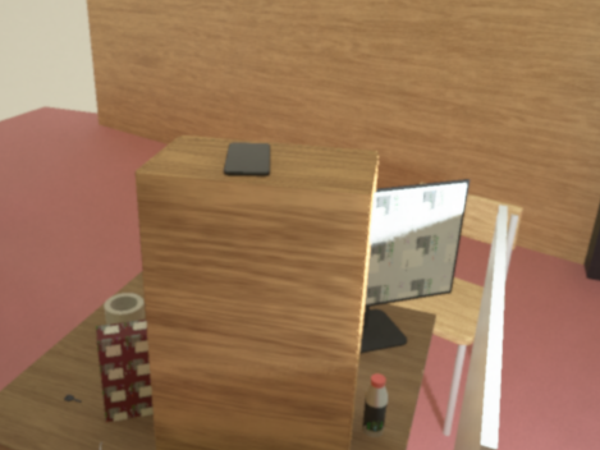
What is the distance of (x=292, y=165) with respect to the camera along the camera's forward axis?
1007mm

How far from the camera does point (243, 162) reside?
38.80 inches

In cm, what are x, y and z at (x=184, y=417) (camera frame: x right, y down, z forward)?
(-22.4, 37.4, 115.4)

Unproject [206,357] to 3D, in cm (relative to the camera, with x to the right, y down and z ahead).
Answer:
(-17.0, 24.1, 108.3)

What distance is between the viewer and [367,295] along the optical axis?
1.590m

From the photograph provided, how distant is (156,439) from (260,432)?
22.3 cm

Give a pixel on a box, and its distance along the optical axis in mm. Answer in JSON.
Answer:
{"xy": [124, 370], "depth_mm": 1247}

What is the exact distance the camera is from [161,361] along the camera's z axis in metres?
1.105

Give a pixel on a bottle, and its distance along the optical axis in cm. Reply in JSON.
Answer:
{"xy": [375, 407], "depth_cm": 126.5}

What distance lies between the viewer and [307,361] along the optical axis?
1.047m

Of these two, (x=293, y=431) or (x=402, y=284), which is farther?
(x=402, y=284)

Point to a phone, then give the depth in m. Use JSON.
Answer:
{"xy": [247, 160], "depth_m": 0.998}

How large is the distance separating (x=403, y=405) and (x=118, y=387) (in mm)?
642

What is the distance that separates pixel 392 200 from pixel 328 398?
0.584 meters

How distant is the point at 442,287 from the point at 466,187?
0.293 m

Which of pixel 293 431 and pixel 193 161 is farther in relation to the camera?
pixel 293 431

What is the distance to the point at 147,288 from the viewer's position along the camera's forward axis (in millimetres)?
1041

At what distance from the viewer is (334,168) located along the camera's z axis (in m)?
1.003

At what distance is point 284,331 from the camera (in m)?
1.029

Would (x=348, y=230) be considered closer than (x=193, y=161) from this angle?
Yes
